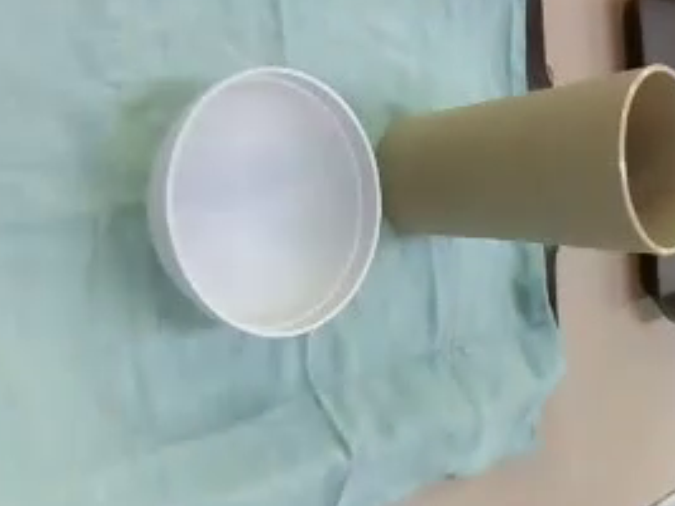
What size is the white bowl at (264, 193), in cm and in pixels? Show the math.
Physical size ≈ 12.1 cm
Edge pixels: (265, 69), (265, 335)
Apparent size = 335 - 69 = 266 px
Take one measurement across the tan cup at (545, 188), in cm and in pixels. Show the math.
Physical size ≈ 7.2 cm
Edge pixels: (532, 94), (554, 244)
Apparent size = √((554 - 532)² + (244 - 94)²) = 152 px
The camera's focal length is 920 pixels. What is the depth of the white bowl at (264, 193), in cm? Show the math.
Depth = focal length × physical size / apparent size = 920 × 12.1 / 266 = 41.8 cm
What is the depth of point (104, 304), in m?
0.380
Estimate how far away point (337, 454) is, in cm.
49.3
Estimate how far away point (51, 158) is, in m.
0.354
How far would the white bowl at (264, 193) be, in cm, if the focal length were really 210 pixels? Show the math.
Depth = focal length × physical size / apparent size = 210 × 12.1 / 266 = 9.6 cm
